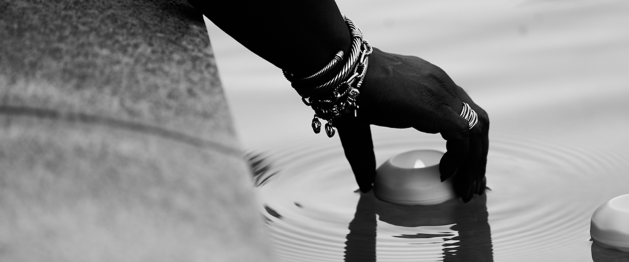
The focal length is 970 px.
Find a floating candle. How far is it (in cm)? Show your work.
Location: (412, 180)
Endpoints: (375, 178), (449, 180)
Span in the image = sqrt((449 - 375)^2 + (180 - 178)^2) = 74 px
Actual span: about 6.8 cm
Distance from the camera = focal length * actual span / span in the image = 970 * 6.8 / 74 = 89.1 cm
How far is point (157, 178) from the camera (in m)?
0.53
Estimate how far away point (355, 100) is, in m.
0.78
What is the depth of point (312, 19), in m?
0.70
